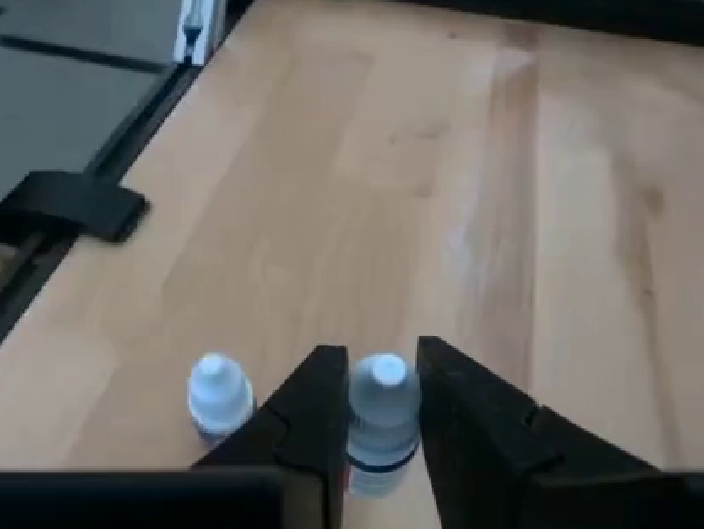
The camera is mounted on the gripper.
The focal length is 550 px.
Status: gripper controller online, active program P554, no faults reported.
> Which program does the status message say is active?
Program P554
> Say the depth of the white cap at (222, 392).
Its depth is about 5.4 inches.
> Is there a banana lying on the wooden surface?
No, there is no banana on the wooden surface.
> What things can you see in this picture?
I can see two small whitish bottles, black gripper fingers, a wooden tabletop, a black strap-like piece at the table's edge, and a metal-coloured fitting near the top left.
> Are the camera and point (676, 401) less than 12 inches apart? Answer yes or no.
Yes.
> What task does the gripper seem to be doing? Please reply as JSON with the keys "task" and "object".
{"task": "grasping or positioning around an object", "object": "small white bottle"}
> Point (103, 107): less than 41 inches from camera? Answer yes or no.
No.
